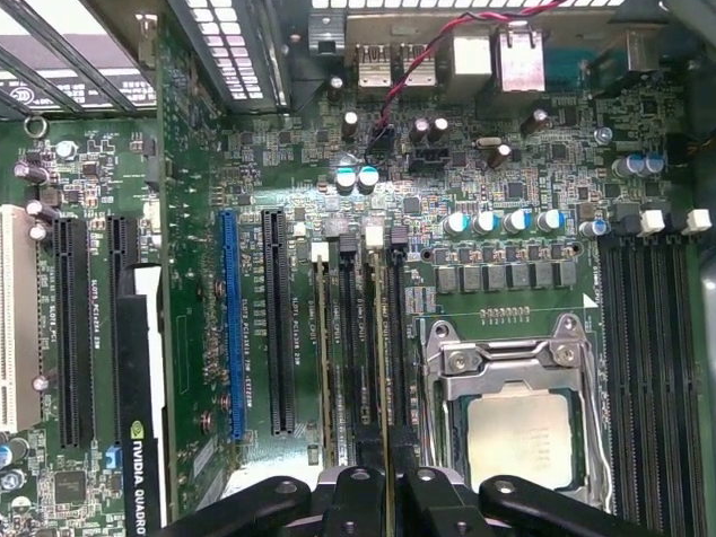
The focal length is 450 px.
From where the camera sits, does the processor socket @ (518, 430) lie nearer than the point at (206, 94)?
Answer:
no
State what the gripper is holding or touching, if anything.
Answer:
The gripper appears to be holding the edge of a thin, upright memory module in one of the slots.
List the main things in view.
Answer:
Motherboard, processor, memory slots, memory modules, expansion slots, graphics card, capacitors, red and black wires, rear ports, gripper
Q: distance between the processor socket @ (518, 430) and the point at (206, 94)?
Answer:
about 17.6 centimetres
Please tell me the depth of the point at (253, 397) as seen from the camera.
Answer:
about 18.3 centimetres
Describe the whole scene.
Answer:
The inside of a computer is seen from above, with a green circuit board full of slots, capacitors and connectors. A processor sits in a metal frame at the lower right, and a black graphics card stands at the left. Black gripper fingers reach in from the bottom edge.
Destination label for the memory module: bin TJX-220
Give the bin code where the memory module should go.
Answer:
The memory module should go in bin TJX-220.
